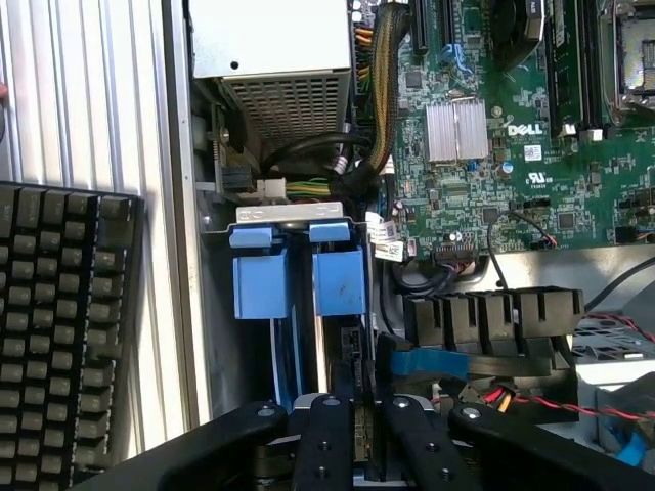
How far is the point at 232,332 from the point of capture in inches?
7.91

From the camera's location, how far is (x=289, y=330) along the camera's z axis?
208mm

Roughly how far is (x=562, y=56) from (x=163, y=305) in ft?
1.186

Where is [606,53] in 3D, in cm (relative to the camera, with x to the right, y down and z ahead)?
(21.3, -15.0, 30.4)

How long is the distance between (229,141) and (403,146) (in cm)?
15.5

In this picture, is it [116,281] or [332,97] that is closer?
[332,97]

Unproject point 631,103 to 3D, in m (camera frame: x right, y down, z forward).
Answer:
(0.225, -0.108, 0.293)

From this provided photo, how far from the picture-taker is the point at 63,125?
12.97 inches

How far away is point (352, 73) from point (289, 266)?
0.557 ft

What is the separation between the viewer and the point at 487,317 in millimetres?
233

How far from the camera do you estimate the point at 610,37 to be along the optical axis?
30.3 centimetres

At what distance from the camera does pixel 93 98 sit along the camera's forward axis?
1.082 ft

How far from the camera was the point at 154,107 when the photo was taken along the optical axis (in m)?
0.330

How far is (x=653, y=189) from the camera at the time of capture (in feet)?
0.978

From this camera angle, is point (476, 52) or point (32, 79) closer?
point (476, 52)

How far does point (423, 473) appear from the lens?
7.7 cm

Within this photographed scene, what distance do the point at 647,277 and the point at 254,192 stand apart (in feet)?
1.013

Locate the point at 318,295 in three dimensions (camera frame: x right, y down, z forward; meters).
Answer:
(-0.003, 0.019, 0.169)

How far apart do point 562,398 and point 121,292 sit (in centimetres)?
30.7

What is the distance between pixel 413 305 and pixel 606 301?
7.36 inches

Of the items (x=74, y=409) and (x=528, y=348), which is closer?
(x=528, y=348)

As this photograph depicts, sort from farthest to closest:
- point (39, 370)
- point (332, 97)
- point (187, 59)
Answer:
point (39, 370), point (332, 97), point (187, 59)

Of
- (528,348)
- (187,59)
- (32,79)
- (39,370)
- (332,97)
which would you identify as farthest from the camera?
(32,79)
